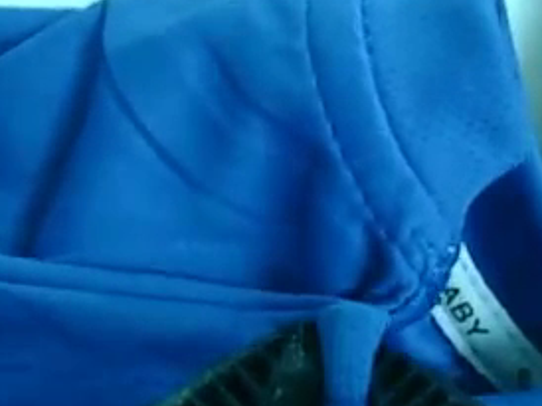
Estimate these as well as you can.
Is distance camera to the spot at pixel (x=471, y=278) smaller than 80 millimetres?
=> no
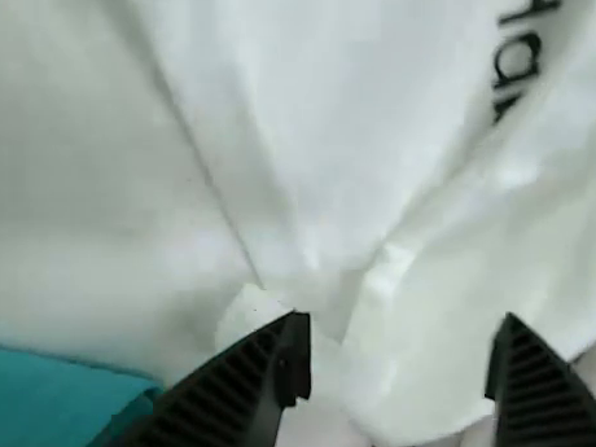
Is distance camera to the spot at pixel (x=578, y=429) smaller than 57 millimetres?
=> no
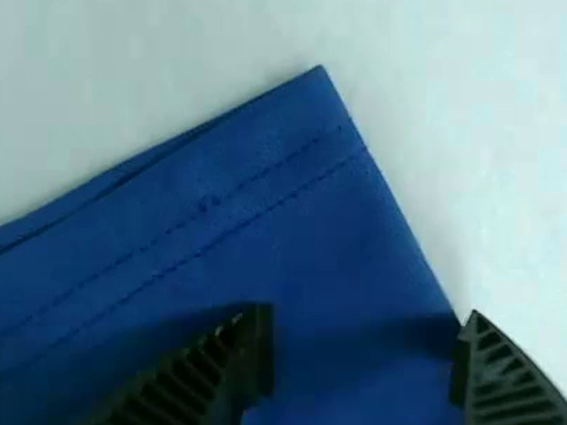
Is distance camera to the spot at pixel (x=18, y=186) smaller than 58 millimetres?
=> no
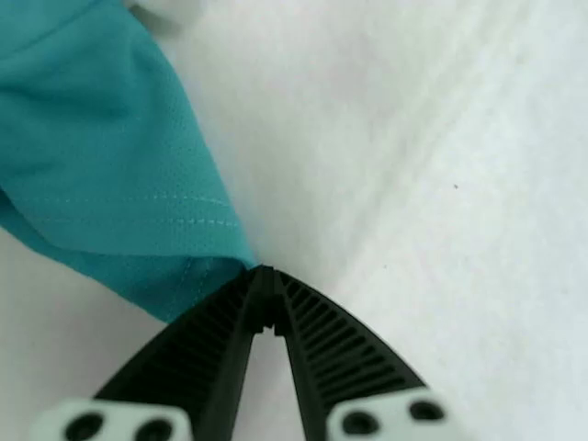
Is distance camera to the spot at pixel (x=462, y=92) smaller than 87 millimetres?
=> no
